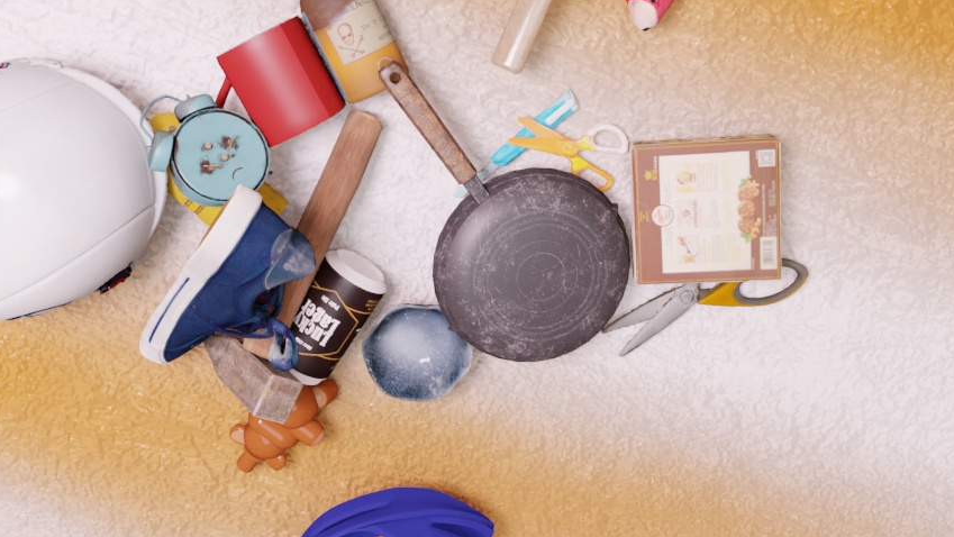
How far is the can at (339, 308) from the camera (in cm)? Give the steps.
Edge pixels: (366, 257), (295, 377)
Real span ≈ 14.0 cm
Span in the image = √((366 - 295)² + (377 - 257)²) = 139 px
Focal length ≈ 1030 px
Depth = focal length · real span / span in the image = 1030 · 14.0 / 139 = 103.7 cm
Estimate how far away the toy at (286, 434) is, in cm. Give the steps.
Edge pixels: (235, 442), (339, 386)
Real span ≈ 12.3 cm
Span in the image = √((339 - 235)² + (442 - 386)²) = 118 px
Depth = focal length · real span / span in the image = 1030 · 12.3 / 118 = 107.4 cm
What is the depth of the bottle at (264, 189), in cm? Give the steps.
Edge pixels: (146, 118), (281, 215)
Real span ≈ 16.1 cm
Span in the image = √((281 - 146)² + (215 - 118)²) = 166 px
Depth = focal length · real span / span in the image = 1030 · 16.1 / 166 = 99.9 cm
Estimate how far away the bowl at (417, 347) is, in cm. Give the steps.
Edge pixels: (361, 352), (473, 352)
Real span ≈ 11.5 cm
Span in the image = 473 - 361 = 112 px
Depth = focal length · real span / span in the image = 1030 · 11.5 / 112 = 105.8 cm
